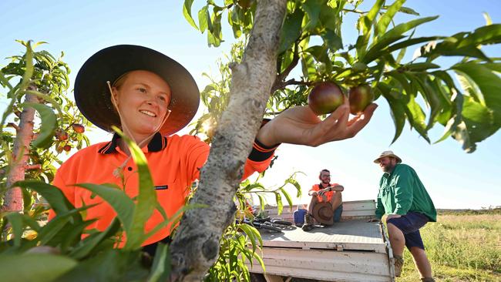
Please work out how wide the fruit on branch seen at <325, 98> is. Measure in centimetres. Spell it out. Seven centimetres.
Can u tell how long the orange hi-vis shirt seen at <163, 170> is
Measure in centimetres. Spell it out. Sixty-seven centimetres.
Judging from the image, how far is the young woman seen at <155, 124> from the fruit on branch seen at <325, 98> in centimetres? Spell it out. Sixty-two centimetres.
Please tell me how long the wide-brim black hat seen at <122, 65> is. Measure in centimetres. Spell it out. Forty-three centimetres.
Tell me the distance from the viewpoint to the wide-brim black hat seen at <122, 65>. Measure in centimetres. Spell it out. One hundred eleven centimetres.
